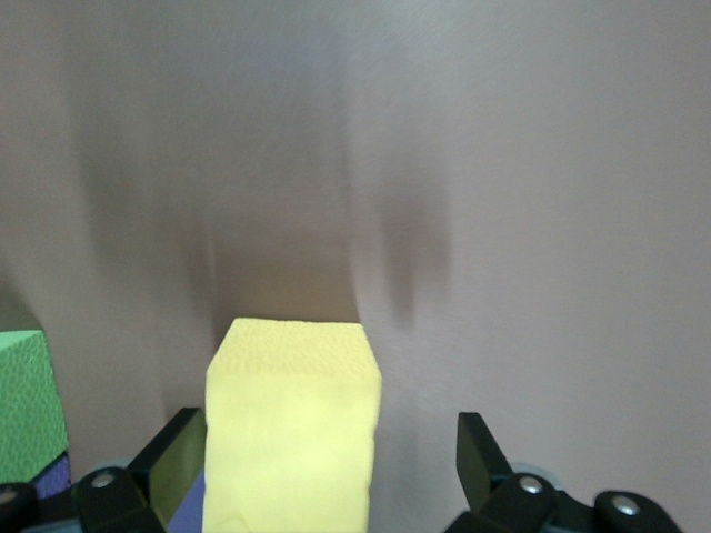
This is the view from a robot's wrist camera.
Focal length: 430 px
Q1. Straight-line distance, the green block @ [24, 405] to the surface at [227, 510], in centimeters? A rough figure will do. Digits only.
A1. 12

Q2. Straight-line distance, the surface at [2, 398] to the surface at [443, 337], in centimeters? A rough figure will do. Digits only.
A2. 19

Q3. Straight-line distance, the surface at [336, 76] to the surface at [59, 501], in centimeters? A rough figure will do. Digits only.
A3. 17

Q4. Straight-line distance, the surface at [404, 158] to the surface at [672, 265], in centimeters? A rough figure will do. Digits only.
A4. 14

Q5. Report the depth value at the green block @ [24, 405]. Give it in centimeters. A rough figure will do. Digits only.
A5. 19

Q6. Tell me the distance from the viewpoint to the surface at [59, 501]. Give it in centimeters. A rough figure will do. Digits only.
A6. 10

